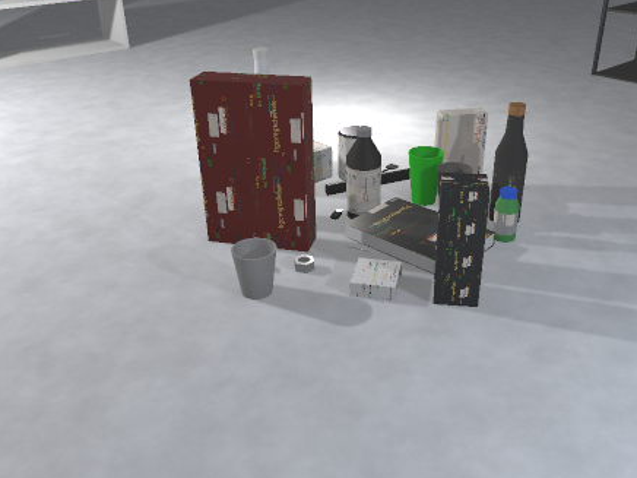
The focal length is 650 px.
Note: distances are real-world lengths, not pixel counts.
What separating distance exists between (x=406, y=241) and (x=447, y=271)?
0.166 m

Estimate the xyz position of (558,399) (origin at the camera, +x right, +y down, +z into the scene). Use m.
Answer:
(0.307, 0.205, 0.819)

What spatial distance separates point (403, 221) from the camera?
1.205 metres

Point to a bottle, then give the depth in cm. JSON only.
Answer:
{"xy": [363, 174], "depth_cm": 122.2}

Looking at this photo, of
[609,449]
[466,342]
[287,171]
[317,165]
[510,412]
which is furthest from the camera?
[317,165]

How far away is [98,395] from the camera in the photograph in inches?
33.58

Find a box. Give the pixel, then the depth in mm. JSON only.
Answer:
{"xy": [376, 278], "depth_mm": 1037}

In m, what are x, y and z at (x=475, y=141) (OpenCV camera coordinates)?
(0.326, -0.203, 1.328)

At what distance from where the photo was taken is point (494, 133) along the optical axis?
1.702m

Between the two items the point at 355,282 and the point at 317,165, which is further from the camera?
the point at 317,165

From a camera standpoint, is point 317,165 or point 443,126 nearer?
point 443,126

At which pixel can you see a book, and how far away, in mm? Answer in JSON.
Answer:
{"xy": [402, 233], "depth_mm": 1164}

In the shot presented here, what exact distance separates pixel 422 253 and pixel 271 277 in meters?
0.265

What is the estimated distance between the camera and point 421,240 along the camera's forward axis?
113.8cm

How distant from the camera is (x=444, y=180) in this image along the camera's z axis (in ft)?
3.114

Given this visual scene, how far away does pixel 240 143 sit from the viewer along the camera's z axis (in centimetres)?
110.0

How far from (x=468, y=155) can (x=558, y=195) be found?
0.700 feet

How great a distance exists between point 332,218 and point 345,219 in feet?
0.086

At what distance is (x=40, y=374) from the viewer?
89.2 cm

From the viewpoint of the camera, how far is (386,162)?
1537mm
